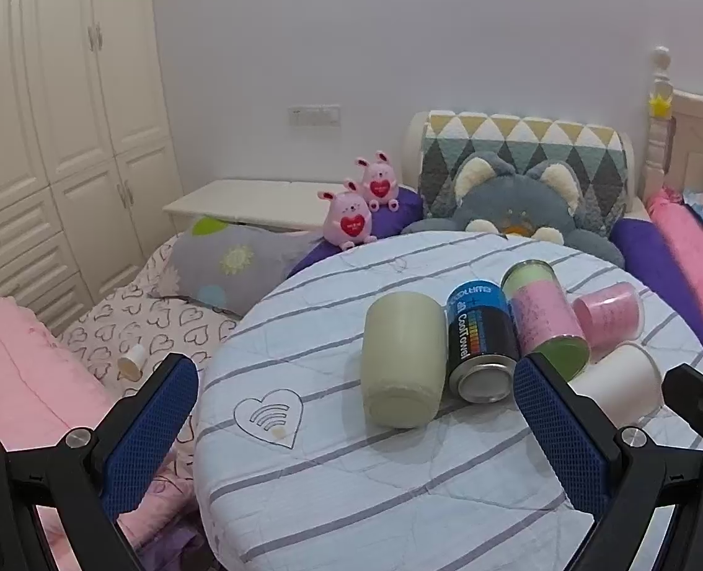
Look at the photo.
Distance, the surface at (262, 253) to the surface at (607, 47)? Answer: 130.2 cm
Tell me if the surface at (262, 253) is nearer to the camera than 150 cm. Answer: Yes
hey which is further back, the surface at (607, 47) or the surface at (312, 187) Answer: The surface at (312, 187)
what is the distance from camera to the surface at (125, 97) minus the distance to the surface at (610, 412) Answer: 127.2 cm
